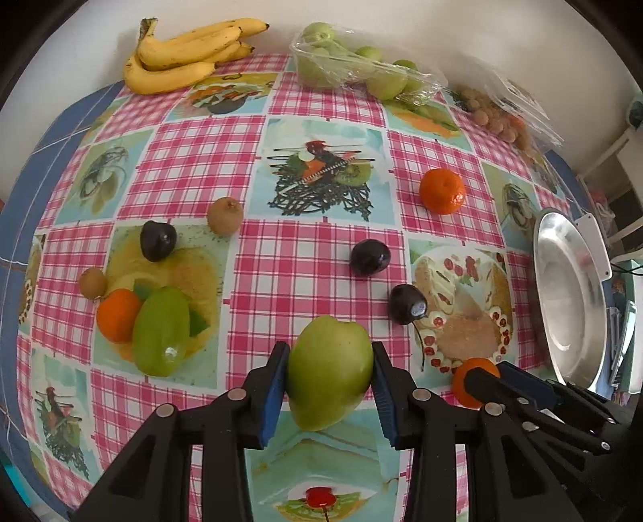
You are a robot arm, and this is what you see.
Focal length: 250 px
1. If you read the image row by row starting at the bottom edge, which of the orange at (443, 191) or the green fruit at (331, 355) comes up first?
The green fruit.
2. If a lamp at the camera lit two equally pale objects, which would get more light, the dark plum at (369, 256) or the green fruit at (331, 355)?
The green fruit.
3. If you slide a sheet of paper down over the printed photo from its top edge, which of the dark plum or the green fruit at (331, 355) gets hidden first?
The dark plum.
4. If someone denied that the green fruit at (331, 355) is nearer the camera than the dark plum, would they be wrong or right?
Wrong.
5. If the image is turned a quarter turn counterclockwise, does the orange at (443, 191) end up higher or lower than the green fruit at (331, 355)?
Higher.
6. If the green fruit at (331, 355) were pushed toward the right edge of the photo, would it get horizontally farther from the orange at (443, 191)?
No.
